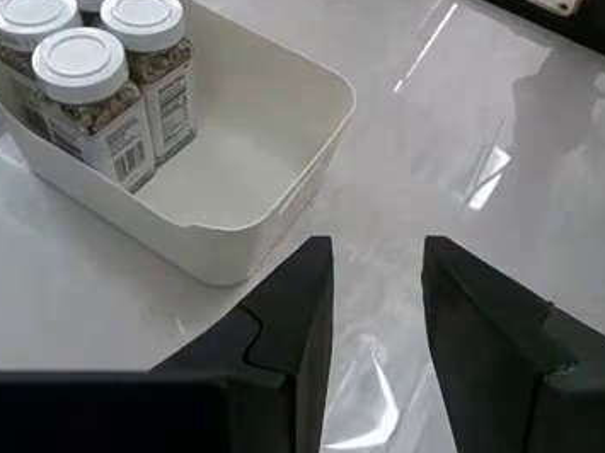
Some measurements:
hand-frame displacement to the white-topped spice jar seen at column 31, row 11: 6.6in to the left / 1.4in up / 7.9in forward
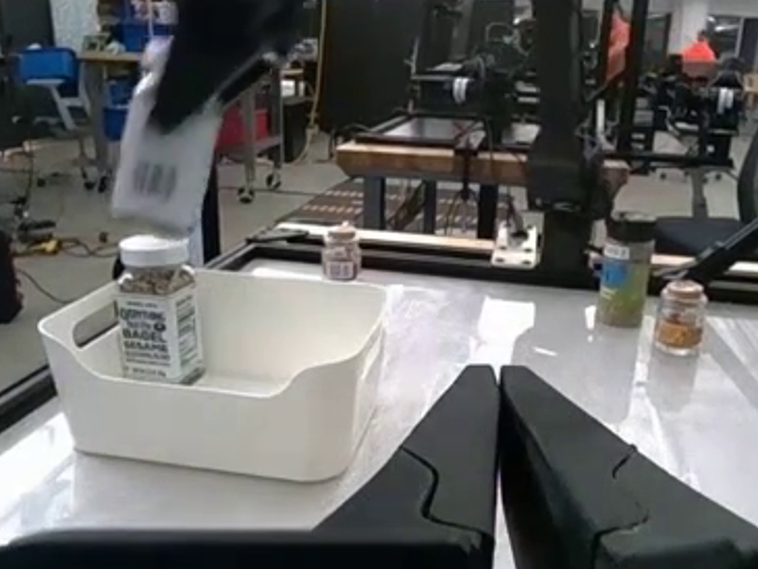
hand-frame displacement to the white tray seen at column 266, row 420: 4.2in to the left / 5.6in down / 8.8in forward
